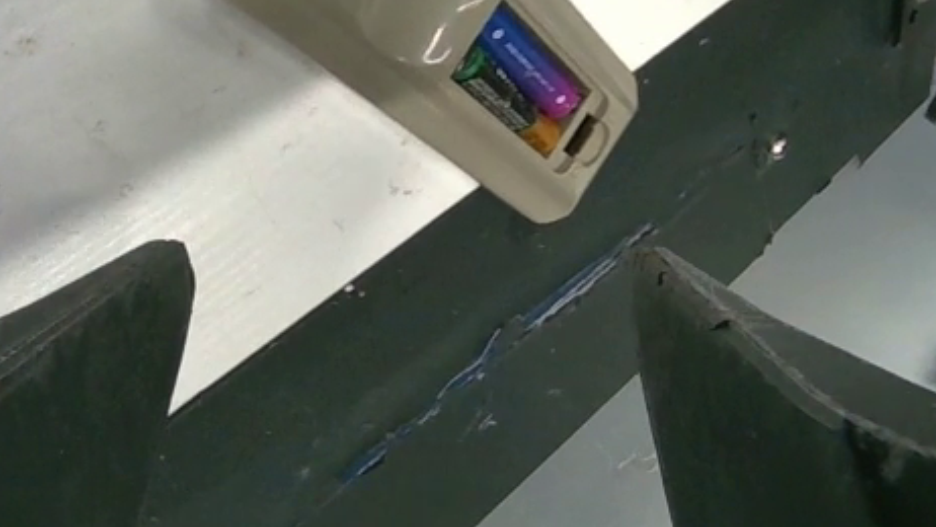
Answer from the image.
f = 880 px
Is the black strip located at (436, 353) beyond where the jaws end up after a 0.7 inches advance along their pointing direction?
Yes
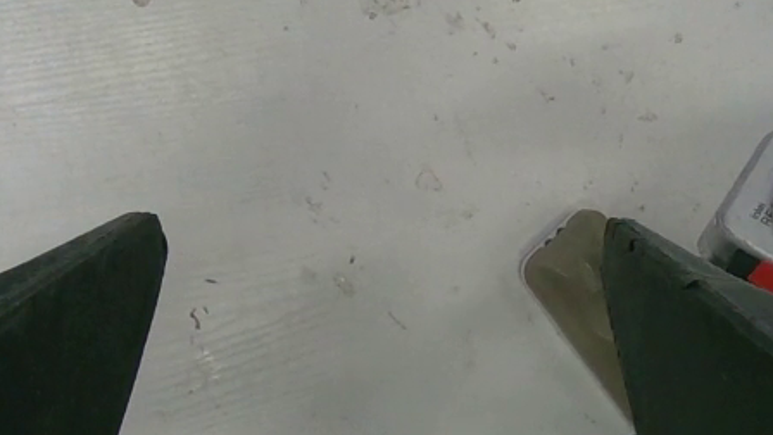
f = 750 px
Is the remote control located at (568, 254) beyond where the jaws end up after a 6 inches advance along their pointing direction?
No
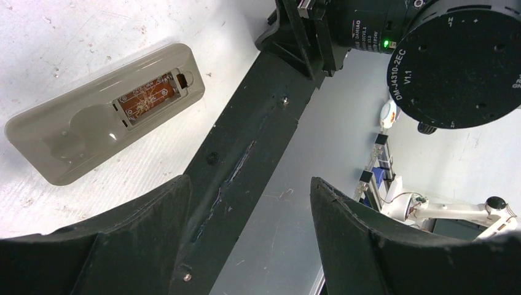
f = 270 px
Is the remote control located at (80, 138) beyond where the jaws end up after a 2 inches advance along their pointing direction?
No
